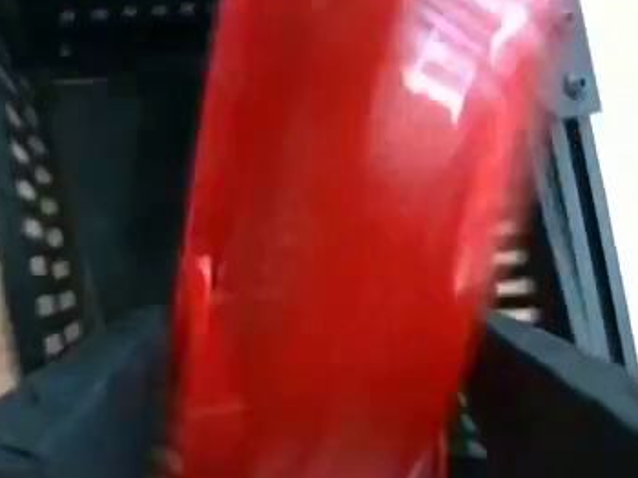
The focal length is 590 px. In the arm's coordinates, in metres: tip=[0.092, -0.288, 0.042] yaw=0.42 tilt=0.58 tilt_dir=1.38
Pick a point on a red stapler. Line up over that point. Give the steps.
Red stapler: at (345, 135)
Where the gripper would land: (322, 326)
Offset right in the image ≈ -0.011 m, after correcting for the viewing angle (in raw pixels, the point is right of the landing spot)
Offset up in the image ≈ 0.027 m
Image right, in the arm's axes = (cos(yaw), sin(yaw)) = (cos(0.42), sin(0.42)) = (0.913, 0.408)
Image up, in the arm's axes = (-sin(yaw), cos(yaw)) = (-0.408, 0.913)
Move = offset right × image right + offset up × image up = -0.011 × (0.913, 0.408) + 0.027 × (-0.408, 0.913) = (-0.021, 0.020) m
Target = tip + move = (0.092, -0.288) + (-0.021, 0.020) = (0.071, -0.268) m
Distance to move = √((-0.021)² + 0.020²) = 0.029 m
Lined up to begin with (within 0.02 m)? 0.029 ≥ 0.02, so no
